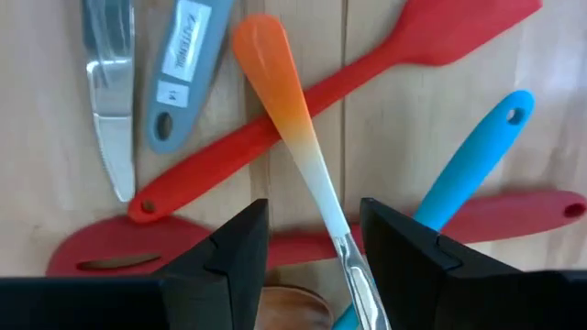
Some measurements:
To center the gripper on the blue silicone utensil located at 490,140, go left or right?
My answer: right.
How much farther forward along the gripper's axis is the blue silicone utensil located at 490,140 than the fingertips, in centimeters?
2.0 centimeters ahead.
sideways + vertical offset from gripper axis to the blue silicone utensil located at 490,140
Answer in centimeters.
Go 7.0 centimeters to the right and 2.2 centimeters up.
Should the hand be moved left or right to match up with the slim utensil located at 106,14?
Going by the photo, left.
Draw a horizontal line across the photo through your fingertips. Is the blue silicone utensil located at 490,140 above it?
Yes.
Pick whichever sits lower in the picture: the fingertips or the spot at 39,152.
The fingertips are lower in the picture.
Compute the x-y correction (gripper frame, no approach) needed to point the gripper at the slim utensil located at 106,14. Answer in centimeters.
To center the slim utensil located at 106,14 on the tool axis, the gripper moves 8.2 centimeters to the left and 7.0 centimeters up.
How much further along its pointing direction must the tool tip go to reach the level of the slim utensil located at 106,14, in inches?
1.2 inches from the fingertips.
